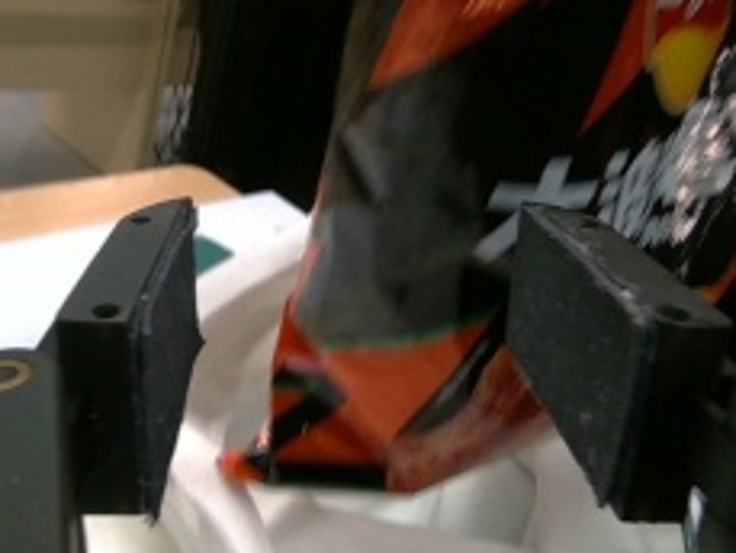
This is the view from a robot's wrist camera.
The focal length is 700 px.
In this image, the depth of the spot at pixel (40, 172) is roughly 193.9 cm.
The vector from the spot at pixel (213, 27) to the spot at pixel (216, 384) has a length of 135.6 cm.
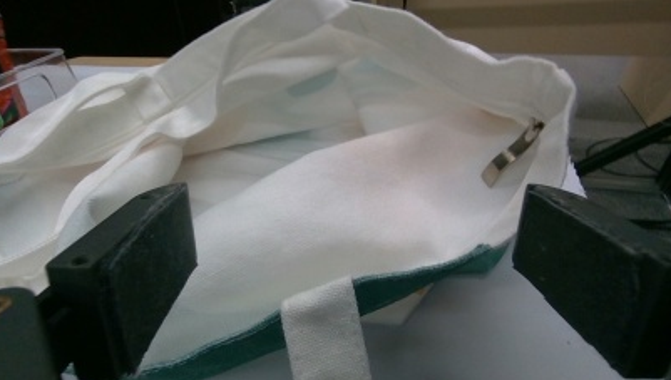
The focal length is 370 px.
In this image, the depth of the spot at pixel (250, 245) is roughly 14.2 cm.
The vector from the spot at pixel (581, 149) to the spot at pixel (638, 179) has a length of 24.5 cm.
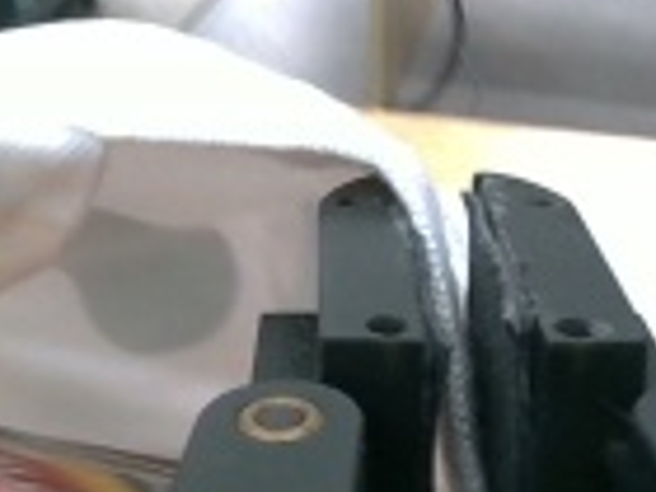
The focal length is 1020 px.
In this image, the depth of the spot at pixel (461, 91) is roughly 187.2 cm.
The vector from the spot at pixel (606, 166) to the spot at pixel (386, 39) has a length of 127.6 cm.
